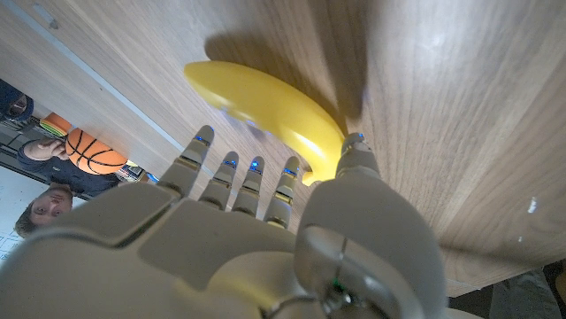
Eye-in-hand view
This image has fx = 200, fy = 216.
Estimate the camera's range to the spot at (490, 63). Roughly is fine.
10cm
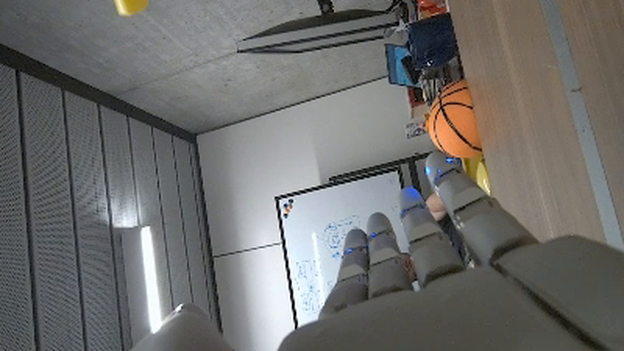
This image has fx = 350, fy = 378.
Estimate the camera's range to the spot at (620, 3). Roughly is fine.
19cm
